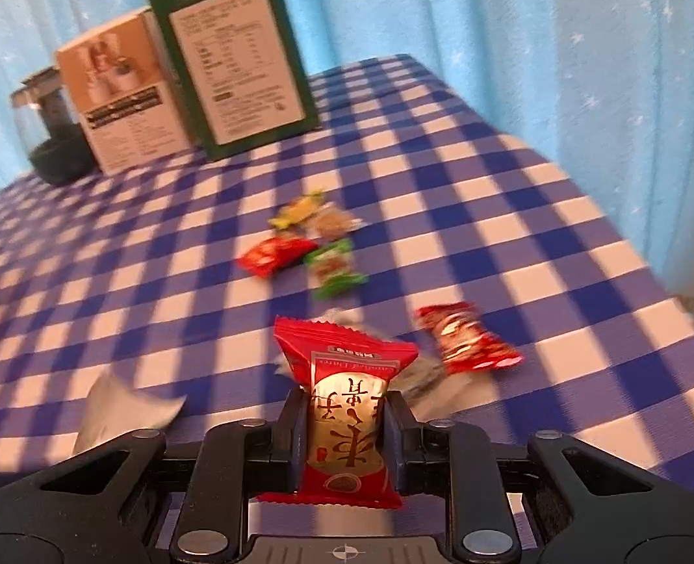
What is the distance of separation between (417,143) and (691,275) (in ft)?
3.062

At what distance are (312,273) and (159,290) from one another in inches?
4.74

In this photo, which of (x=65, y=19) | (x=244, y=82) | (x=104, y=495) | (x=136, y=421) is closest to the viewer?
(x=104, y=495)

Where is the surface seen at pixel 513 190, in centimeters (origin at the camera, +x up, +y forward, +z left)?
(6.5, 32.9, -11.9)

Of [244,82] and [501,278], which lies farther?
[244,82]

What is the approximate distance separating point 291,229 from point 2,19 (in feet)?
3.098

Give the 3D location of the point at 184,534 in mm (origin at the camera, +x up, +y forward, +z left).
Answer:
(-34, 57, 22)

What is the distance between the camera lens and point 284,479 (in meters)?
0.088

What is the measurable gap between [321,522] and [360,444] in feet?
0.245

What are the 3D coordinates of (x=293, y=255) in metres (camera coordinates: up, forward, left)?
(0.017, 0.318, 0.035)

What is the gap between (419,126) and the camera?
43.4 cm

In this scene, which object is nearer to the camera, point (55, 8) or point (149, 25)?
point (149, 25)

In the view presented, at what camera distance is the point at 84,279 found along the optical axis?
0.380 metres

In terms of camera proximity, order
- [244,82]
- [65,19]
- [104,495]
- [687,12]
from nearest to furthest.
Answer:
1. [104,495]
2. [244,82]
3. [687,12]
4. [65,19]

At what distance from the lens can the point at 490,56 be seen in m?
0.717

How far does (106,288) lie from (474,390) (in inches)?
11.59

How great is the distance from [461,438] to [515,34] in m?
0.757

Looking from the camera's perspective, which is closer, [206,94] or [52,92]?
[206,94]

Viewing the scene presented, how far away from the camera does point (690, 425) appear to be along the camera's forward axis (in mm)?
164

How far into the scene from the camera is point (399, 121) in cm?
45.6

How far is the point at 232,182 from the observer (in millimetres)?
436

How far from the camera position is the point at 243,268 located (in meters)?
0.334

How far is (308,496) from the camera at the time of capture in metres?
0.136
